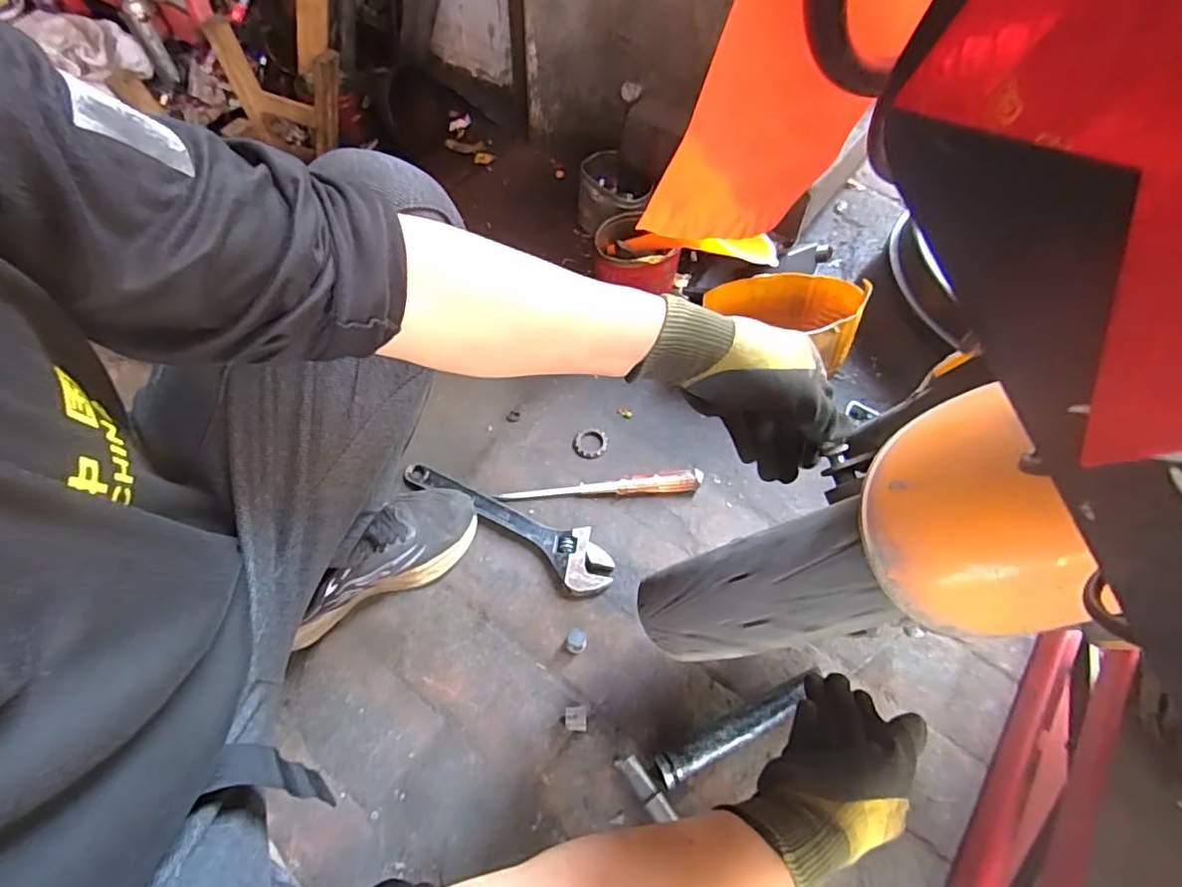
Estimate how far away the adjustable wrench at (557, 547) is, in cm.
70.0
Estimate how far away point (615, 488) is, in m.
0.714
